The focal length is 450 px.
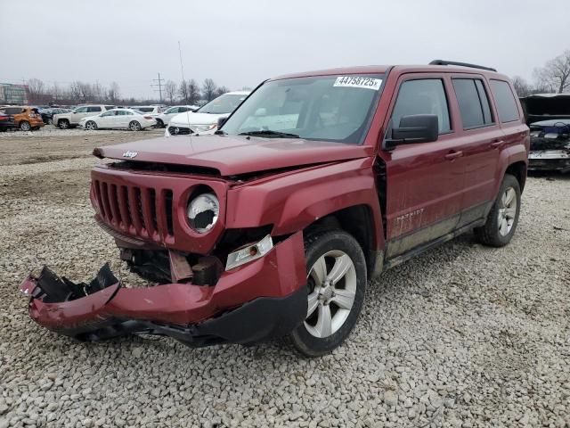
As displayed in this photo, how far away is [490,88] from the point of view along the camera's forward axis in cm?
466

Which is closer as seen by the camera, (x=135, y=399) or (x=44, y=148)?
(x=135, y=399)

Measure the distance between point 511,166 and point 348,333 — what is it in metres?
3.40

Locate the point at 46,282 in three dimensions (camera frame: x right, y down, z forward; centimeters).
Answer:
(-157, 45, 295)

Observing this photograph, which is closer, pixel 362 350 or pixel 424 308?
pixel 362 350

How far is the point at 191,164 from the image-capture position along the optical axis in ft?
7.88

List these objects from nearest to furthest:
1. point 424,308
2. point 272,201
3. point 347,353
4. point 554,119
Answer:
point 272,201
point 347,353
point 424,308
point 554,119

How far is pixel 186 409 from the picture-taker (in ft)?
8.07

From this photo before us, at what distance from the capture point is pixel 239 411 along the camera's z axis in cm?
245

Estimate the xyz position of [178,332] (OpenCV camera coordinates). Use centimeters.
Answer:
(-55, 61, 231)

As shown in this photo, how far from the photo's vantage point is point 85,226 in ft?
18.9

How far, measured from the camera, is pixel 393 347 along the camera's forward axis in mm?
3057

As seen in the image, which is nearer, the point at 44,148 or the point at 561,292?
the point at 561,292

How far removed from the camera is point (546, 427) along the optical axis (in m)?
2.34

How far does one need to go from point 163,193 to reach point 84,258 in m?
2.69

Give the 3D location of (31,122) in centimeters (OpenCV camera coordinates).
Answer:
(-1561, -562, 2747)

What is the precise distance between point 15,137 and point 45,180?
15846mm

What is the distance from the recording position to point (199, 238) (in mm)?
2277

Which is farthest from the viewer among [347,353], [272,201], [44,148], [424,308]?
[44,148]

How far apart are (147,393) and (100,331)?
514mm

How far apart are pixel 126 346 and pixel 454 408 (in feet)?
6.90

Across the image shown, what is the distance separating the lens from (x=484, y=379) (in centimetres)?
272

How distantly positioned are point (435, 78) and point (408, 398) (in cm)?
265
